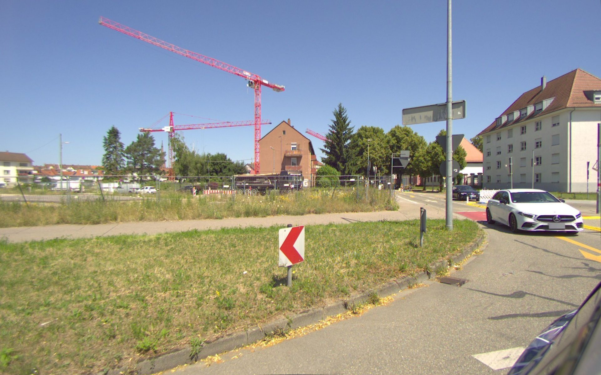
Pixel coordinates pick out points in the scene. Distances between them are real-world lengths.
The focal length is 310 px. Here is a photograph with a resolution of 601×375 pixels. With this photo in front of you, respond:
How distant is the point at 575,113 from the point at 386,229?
50695mm

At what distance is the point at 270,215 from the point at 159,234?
6.29 metres

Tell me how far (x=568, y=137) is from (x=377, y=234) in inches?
2047

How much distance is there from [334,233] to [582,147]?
50710 mm

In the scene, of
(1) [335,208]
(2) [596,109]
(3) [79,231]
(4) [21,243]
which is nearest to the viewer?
(4) [21,243]

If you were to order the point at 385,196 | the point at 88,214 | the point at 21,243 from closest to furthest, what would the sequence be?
the point at 21,243, the point at 88,214, the point at 385,196

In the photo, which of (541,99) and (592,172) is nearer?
(592,172)

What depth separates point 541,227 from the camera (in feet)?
30.9

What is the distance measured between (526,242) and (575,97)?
1972 inches

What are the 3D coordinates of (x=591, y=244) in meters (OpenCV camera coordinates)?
(7.38, 1.46, 7.77)

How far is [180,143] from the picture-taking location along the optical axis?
69.8 metres

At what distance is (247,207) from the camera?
47.9 feet

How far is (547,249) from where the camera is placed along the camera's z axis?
286 inches

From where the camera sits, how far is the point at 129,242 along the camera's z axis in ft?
26.0

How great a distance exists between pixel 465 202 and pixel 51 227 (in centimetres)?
2617

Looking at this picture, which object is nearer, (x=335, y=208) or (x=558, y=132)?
(x=335, y=208)

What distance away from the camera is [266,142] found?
5880 centimetres

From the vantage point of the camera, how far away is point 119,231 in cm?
1063

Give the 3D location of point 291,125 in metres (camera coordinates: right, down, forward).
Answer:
(-1.01, -10.52, 58.29)

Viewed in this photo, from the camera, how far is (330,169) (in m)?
61.4

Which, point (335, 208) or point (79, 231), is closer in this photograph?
point (79, 231)

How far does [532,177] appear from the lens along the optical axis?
5278cm

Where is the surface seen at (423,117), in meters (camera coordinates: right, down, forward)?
(4.18, -2.11, 10.20)
